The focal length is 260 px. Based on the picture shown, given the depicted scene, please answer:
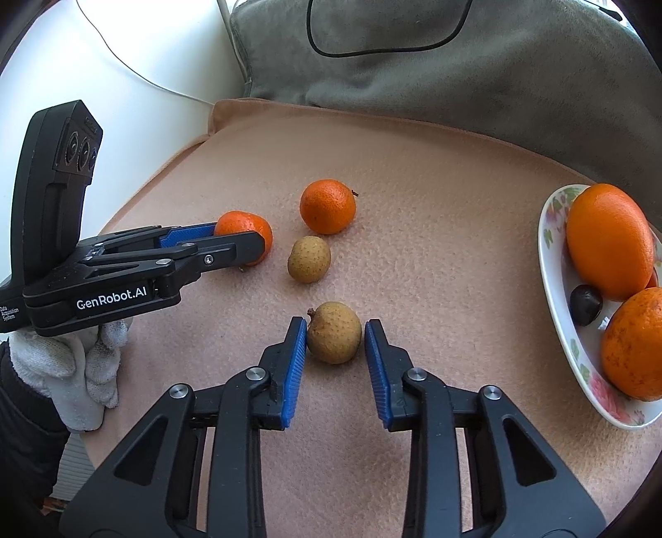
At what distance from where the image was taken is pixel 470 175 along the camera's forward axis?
18.0 cm

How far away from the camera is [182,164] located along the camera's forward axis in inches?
11.89

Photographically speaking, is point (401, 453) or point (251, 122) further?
point (251, 122)

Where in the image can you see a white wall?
[124, 50]

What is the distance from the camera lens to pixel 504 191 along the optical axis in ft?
0.54

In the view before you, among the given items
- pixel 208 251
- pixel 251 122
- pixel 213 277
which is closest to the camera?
pixel 208 251

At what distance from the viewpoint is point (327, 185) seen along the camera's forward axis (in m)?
0.15

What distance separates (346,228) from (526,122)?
185mm

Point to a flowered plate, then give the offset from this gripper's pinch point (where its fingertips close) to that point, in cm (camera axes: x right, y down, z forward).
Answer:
(550,257), offset (11.9, -3.9, -2.7)

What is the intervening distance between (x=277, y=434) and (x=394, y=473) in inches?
2.29

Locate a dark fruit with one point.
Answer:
(586, 304)

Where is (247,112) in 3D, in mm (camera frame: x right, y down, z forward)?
(-126, -221, 317)

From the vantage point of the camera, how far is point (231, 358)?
13.0cm

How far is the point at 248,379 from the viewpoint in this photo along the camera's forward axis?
73 mm

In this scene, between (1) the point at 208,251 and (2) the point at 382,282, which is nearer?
(1) the point at 208,251

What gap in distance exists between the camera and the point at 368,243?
0.16 m

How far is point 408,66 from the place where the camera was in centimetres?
17.8

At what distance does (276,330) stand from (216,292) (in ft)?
0.18

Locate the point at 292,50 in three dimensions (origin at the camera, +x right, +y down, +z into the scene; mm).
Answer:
(-51, -271, 241)

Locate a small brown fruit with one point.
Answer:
[334, 337]

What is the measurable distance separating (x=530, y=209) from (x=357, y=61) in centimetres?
21.8
